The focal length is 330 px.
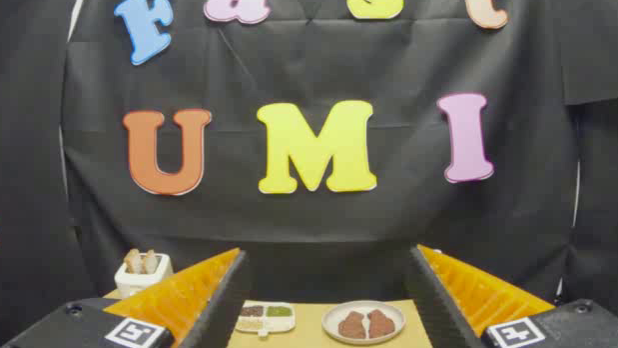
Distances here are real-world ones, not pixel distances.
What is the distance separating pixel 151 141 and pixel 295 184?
51.2 cm

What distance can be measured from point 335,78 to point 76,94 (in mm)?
940

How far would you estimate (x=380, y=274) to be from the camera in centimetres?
98.5

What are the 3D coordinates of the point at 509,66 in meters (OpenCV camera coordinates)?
(0.721, -0.410, 0.921)

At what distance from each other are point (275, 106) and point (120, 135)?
0.578m

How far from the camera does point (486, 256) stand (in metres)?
0.954

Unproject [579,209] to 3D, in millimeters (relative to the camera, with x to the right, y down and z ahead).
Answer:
(986, 201, 868)

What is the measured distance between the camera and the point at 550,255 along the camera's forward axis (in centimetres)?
92.1

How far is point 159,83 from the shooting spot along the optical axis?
38.76 inches

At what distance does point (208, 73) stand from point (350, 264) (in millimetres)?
851

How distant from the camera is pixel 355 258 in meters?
0.989

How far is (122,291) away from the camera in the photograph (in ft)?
2.164

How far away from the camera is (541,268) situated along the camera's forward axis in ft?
3.044

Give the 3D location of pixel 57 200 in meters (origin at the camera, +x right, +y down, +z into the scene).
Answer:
(-0.857, 0.145, 0.846)

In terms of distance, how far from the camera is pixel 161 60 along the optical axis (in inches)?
38.58

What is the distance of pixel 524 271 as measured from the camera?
938mm

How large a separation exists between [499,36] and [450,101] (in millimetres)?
391

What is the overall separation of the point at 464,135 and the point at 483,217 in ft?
1.054
